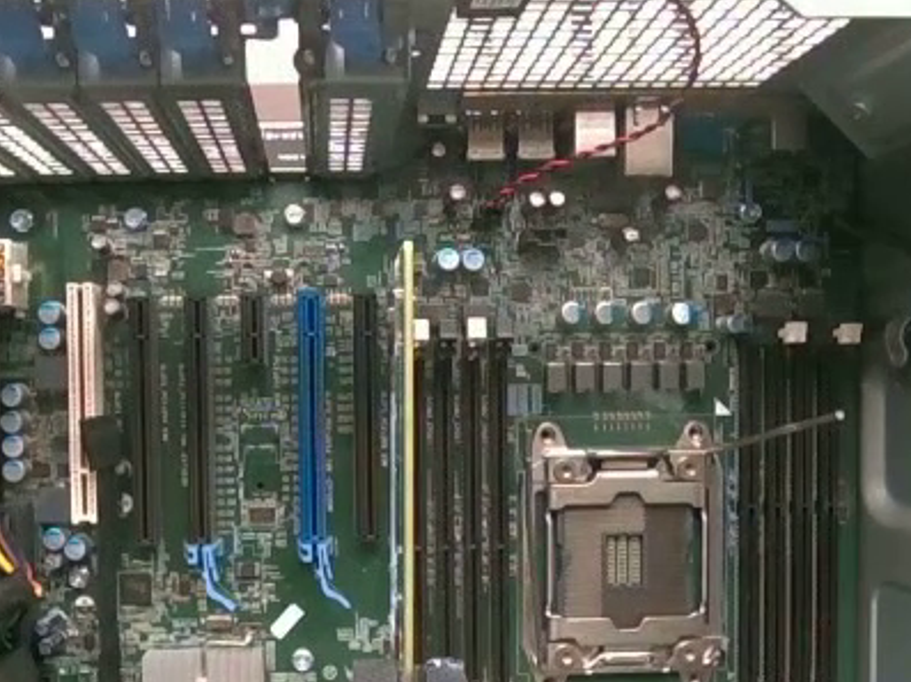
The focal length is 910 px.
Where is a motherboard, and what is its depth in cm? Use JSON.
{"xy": [528, 437], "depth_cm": 34.1}
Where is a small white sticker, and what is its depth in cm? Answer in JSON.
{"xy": [294, 614], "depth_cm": 34.0}
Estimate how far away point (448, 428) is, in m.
0.338
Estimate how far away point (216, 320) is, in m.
0.337
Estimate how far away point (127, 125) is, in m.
0.262
